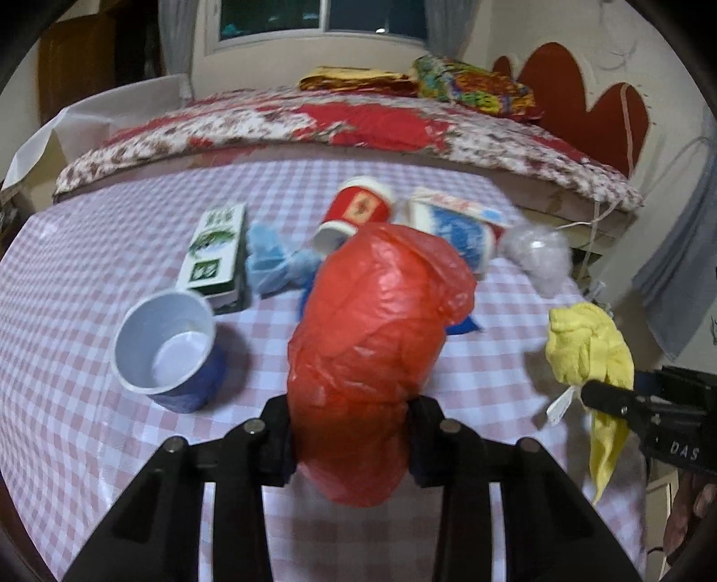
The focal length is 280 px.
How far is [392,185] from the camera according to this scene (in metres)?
0.404

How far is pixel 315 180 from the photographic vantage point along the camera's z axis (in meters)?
0.406

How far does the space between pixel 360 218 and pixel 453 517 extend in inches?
9.12

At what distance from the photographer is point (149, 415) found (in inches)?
6.03

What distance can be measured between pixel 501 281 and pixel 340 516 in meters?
0.265

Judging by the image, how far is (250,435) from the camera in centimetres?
6.9

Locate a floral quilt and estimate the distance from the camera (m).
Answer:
[359, 126], 0.465 m

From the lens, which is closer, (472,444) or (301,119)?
(472,444)

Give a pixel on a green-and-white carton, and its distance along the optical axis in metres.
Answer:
[213, 251], 0.224 metres

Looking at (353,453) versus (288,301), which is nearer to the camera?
(353,453)

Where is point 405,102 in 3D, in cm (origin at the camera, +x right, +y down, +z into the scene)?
(17.5, -64.7, 69.2)

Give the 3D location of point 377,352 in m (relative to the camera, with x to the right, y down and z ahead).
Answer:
(0.007, 0.013, 0.074)

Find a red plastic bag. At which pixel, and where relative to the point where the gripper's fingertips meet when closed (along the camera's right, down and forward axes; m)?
[377,349], offset (0.007, -0.023, -0.057)

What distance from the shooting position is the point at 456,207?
26.7 centimetres

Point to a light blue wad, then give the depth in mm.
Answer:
[271, 264], 219 mm

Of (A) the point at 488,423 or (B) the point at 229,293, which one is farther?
(B) the point at 229,293

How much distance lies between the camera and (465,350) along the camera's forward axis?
208mm

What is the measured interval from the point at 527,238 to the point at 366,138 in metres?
0.367

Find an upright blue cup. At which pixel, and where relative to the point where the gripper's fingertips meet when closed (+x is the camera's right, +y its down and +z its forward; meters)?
[168, 349], offset (-0.150, 0.002, 0.058)

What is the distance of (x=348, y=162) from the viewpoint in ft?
1.518

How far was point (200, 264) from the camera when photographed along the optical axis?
213 mm

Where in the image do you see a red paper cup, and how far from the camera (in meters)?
(359, 213), 0.240 meters

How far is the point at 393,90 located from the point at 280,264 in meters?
1.079
